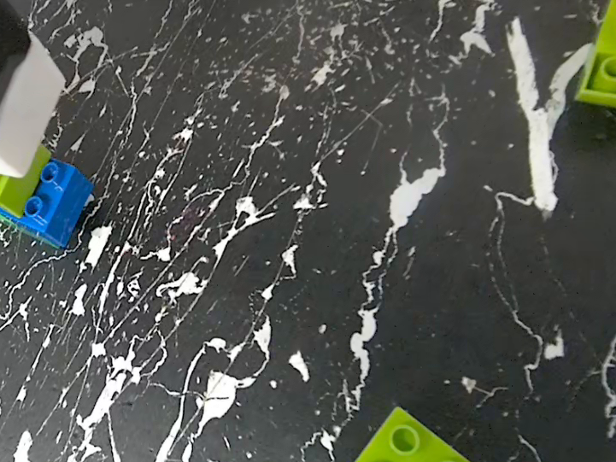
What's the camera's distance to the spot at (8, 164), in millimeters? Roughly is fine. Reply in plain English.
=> I'd say 130 mm.
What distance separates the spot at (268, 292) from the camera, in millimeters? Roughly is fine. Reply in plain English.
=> 253 mm, roughly.
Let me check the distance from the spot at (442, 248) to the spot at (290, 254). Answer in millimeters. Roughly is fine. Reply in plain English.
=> That's roughly 59 mm.
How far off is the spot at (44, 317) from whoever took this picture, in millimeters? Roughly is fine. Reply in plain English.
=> 263 mm from the camera.
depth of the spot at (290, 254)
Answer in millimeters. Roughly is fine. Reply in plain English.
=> Around 258 mm.
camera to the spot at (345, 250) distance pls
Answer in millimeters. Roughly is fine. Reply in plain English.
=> I'd say 255 mm.
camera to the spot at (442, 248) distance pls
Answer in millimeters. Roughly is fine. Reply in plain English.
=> Approximately 251 mm.
